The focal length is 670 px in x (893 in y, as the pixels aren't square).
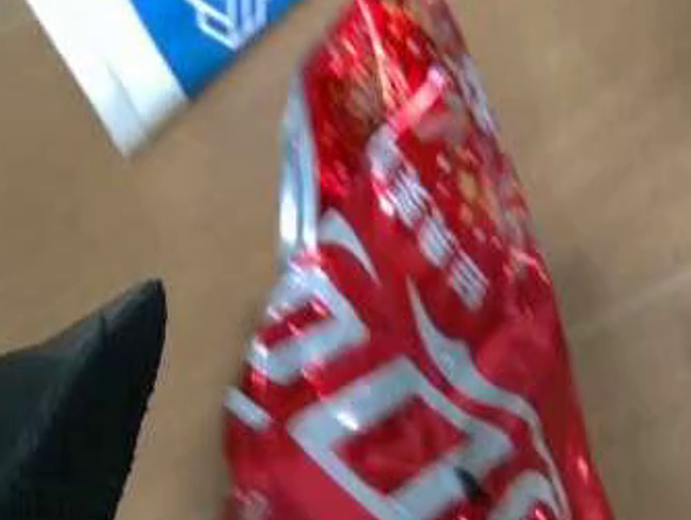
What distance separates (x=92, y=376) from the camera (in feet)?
0.30

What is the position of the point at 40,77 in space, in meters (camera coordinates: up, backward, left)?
(0.043, -0.220, 0.097)

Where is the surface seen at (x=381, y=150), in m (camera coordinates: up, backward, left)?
(0.014, -0.117, -0.007)

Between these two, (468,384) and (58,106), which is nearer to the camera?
(468,384)

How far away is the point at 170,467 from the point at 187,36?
0.09 meters

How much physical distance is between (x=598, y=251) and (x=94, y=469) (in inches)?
4.96

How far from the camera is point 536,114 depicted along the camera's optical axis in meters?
0.18

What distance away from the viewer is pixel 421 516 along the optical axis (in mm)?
111

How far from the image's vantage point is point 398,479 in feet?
0.36

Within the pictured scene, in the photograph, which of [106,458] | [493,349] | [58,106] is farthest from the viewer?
[58,106]

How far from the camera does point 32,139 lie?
0.694 feet

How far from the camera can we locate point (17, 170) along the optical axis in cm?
20.8

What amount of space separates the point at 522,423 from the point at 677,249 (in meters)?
0.07

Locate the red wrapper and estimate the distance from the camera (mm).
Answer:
(416, 450), 113 mm

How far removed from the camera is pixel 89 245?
0.640ft

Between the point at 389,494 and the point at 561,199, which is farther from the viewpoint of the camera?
the point at 561,199

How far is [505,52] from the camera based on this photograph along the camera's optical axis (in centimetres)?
19.3

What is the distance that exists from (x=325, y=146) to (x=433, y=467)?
4.6cm
